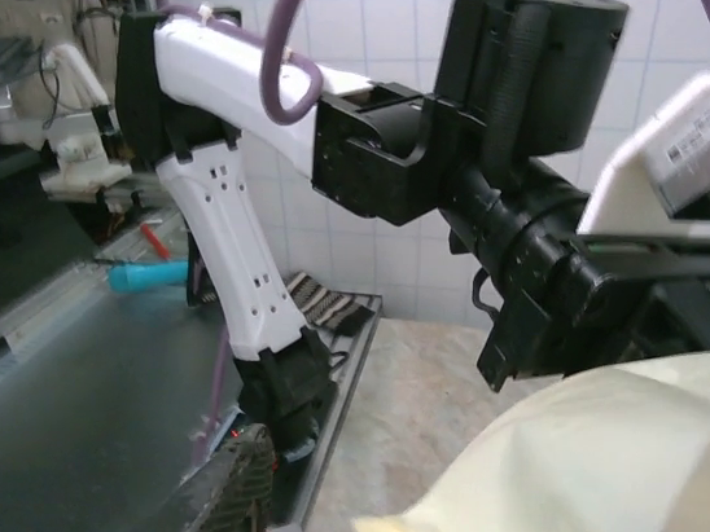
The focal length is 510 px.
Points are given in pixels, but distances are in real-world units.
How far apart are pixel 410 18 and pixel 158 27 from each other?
35.0 cm

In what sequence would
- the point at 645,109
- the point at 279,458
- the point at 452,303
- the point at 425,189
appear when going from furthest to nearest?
the point at 452,303 > the point at 645,109 > the point at 279,458 > the point at 425,189

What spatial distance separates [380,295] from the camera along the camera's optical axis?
0.831 m

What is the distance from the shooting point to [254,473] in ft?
0.279

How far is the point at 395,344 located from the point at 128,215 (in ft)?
2.770

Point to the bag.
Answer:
[635, 473]

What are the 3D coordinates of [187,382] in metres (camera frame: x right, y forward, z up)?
(-0.219, 0.673, -0.153)

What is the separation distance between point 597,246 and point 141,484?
535mm

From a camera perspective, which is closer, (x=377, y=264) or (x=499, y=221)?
(x=499, y=221)

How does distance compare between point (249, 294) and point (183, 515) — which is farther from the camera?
point (249, 294)

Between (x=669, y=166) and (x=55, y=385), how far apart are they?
747 millimetres

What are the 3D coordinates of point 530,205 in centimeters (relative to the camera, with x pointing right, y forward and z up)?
(7.5, 21.2, 2.6)

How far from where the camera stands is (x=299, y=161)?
0.314 meters

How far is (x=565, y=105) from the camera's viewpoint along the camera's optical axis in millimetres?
206

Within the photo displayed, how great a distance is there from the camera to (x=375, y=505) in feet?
1.649

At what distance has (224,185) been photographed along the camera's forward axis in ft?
1.492

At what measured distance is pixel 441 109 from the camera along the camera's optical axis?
239mm

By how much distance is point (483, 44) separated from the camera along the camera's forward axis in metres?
0.214
